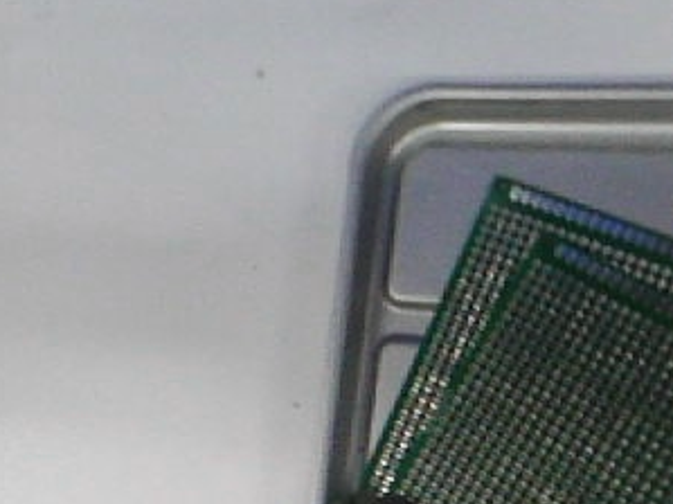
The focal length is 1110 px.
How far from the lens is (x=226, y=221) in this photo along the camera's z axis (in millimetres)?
266

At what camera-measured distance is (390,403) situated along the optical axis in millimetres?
239

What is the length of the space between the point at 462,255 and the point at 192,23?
0.10m

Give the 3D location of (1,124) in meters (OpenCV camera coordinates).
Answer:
(-0.088, -0.033, 0.294)

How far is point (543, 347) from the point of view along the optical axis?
0.759 feet

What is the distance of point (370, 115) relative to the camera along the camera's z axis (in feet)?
0.86

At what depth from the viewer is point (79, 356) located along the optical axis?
26.9cm

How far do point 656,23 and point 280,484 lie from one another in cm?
13.1

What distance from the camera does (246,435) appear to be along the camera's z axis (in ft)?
0.82

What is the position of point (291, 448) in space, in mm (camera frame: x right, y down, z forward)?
(-10, 44, 247)

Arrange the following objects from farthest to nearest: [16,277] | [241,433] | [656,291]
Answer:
[16,277] > [241,433] > [656,291]

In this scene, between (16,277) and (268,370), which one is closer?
(268,370)

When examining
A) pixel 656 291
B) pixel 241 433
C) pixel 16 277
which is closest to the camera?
pixel 656 291

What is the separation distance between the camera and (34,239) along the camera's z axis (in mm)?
281

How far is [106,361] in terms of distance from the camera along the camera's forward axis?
0.874 feet

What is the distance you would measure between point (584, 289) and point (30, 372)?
0.14m

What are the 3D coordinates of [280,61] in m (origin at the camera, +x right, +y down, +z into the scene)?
(-0.014, -0.046, 0.272)

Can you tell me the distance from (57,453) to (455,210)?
0.11 meters

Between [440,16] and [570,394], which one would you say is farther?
[440,16]

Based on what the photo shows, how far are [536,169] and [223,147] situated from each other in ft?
0.25

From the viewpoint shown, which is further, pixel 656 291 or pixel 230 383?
pixel 230 383

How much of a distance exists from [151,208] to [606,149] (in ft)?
0.36

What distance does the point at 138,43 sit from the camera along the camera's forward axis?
287 mm
